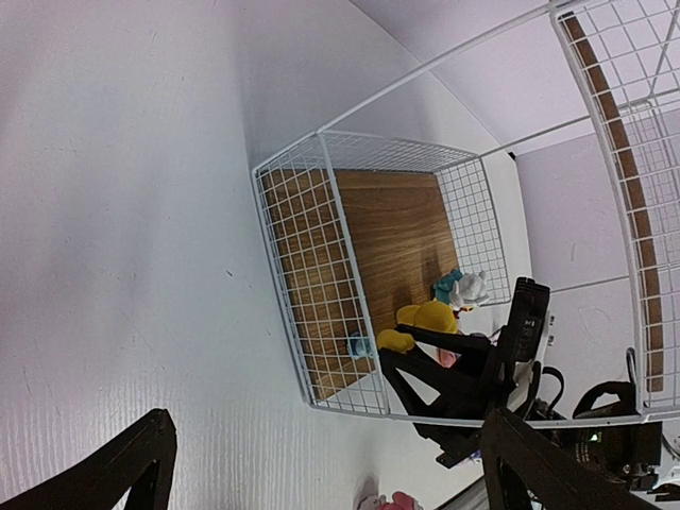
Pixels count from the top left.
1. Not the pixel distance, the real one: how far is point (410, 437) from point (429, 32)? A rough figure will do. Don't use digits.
twenty-four inches
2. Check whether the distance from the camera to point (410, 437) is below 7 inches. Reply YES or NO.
NO
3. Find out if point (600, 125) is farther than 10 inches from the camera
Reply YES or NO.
NO
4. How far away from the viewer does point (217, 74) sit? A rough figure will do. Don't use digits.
eleven inches
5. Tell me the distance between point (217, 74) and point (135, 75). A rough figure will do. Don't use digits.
three inches
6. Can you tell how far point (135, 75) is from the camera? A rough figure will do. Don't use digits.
nine inches
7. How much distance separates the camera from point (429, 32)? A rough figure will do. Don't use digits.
twenty-one inches
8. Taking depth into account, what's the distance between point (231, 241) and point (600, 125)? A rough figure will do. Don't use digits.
nine inches
